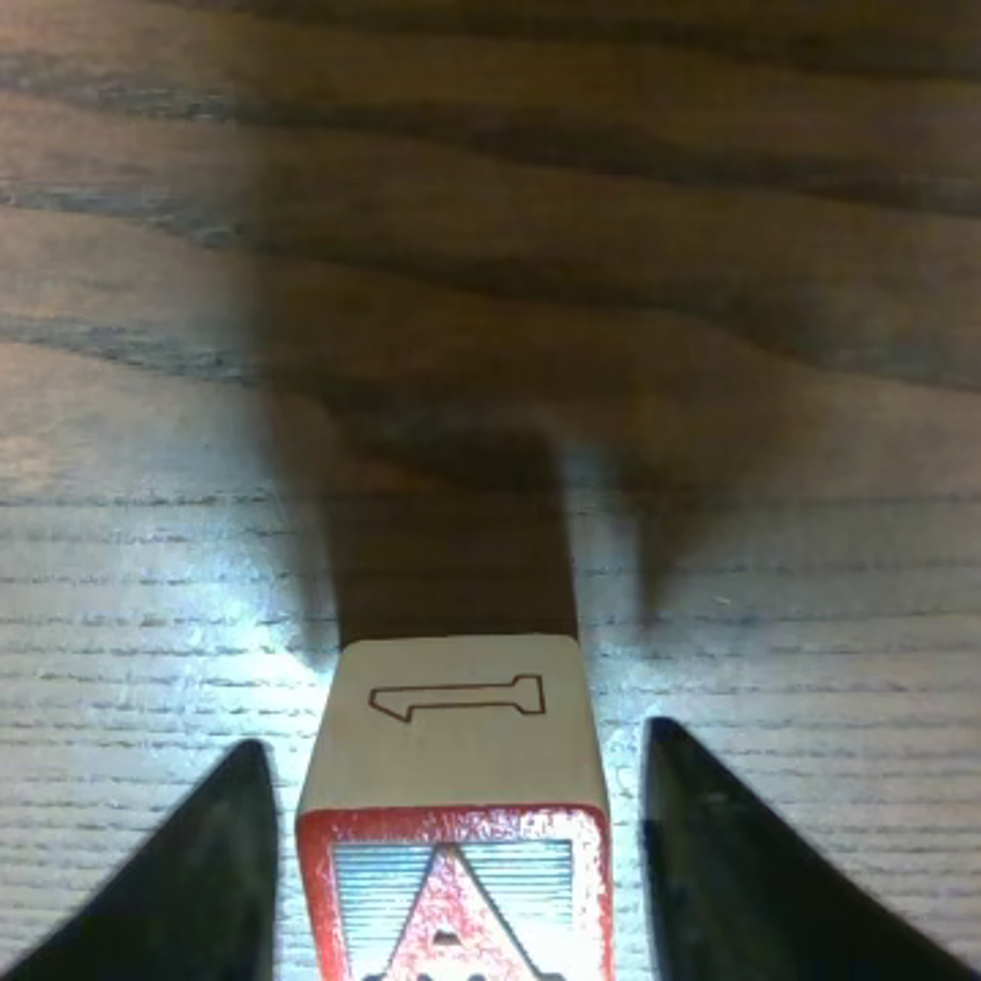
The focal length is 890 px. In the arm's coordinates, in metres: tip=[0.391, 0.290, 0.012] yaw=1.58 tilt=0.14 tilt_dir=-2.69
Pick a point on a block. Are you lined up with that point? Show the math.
Block: at (456, 807)
Where the gripper would land: (436, 811)
Error right in the image ≈ 0.002 m
Error up in the image ≈ 0.010 m
Image right, in the arm's axes = (cos(yaw), sin(yaw)) = (cos(1.58), sin(1.58)) = (-0.009, 1.000)
Image up, in the arm's axes = (-sin(yaw), cos(yaw)) = (-1.000, -0.009)
Move = error right × image right + error up × image up = 0.002 × (-0.009, 1.000) + 0.010 × (-1.000, -0.009) = (-0.010, 0.002) m
New position = tip + move = (0.391, 0.290) + (-0.010, 0.002) = (0.381, 0.292) m
Distance to move = √((-0.010)² + 0.002²) = 0.010 m
Lined up (within 0.02 m)? 0.010 < 0.02, so yes
